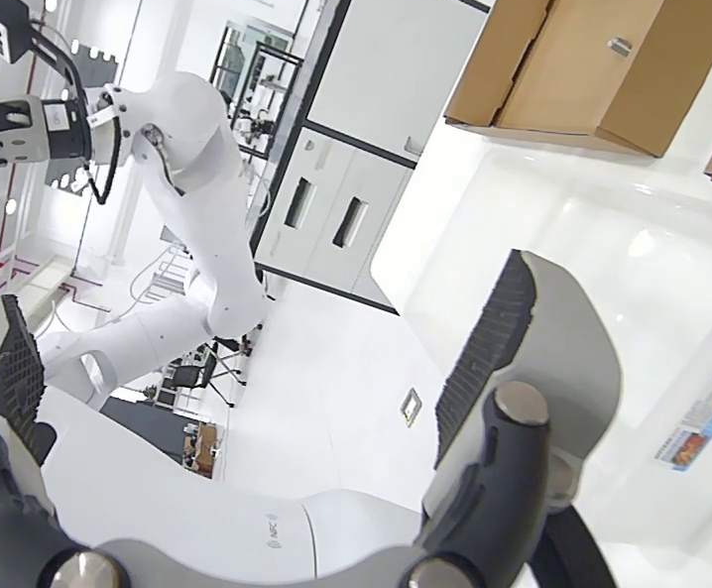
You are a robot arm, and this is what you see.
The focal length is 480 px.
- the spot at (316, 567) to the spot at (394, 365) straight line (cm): 196
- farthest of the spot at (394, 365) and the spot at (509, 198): spot at (394, 365)
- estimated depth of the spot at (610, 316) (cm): 42
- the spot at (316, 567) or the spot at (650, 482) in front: spot at (650, 482)
